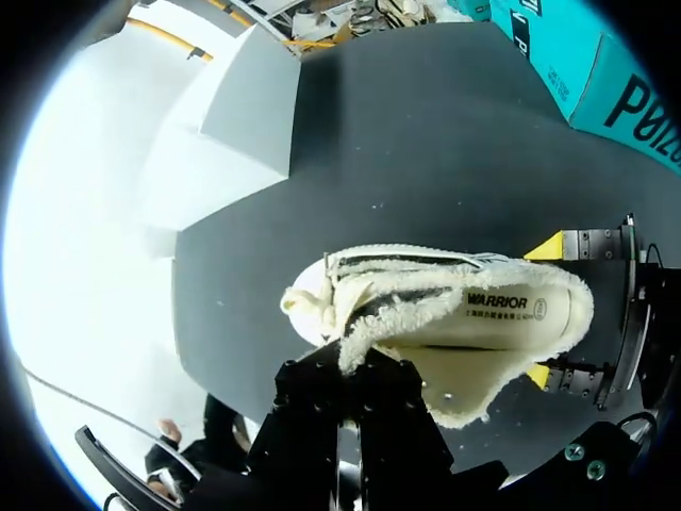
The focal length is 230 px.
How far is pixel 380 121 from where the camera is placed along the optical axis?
0.227 metres

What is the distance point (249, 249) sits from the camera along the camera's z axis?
300mm

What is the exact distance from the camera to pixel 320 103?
0.272 m

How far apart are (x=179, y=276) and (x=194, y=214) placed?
6.79 inches

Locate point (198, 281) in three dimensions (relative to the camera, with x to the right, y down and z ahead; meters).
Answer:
(-0.289, 0.039, 0.368)

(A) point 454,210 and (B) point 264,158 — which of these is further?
(B) point 264,158

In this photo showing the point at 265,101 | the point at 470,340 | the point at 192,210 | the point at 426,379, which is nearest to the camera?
the point at 426,379

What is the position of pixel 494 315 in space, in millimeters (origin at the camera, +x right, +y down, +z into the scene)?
(110, 40, 139)

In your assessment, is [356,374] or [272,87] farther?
[272,87]

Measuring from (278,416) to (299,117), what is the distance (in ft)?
1.173

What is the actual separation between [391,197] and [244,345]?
0.931ft

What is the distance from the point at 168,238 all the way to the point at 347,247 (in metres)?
1.193

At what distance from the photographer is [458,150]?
0.187m

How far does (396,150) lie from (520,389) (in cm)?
27.5

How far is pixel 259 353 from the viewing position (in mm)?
279

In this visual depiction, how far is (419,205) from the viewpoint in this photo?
20.2 cm

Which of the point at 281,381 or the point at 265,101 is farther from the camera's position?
the point at 265,101

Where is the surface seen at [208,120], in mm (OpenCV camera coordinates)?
(-137, -139, 158)

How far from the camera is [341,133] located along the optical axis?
0.821ft

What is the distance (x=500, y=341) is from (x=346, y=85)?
360mm

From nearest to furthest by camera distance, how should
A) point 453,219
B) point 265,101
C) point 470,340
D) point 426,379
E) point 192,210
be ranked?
point 426,379 → point 470,340 → point 453,219 → point 265,101 → point 192,210

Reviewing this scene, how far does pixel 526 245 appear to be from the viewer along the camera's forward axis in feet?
0.504

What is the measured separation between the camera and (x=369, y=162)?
22.9 cm
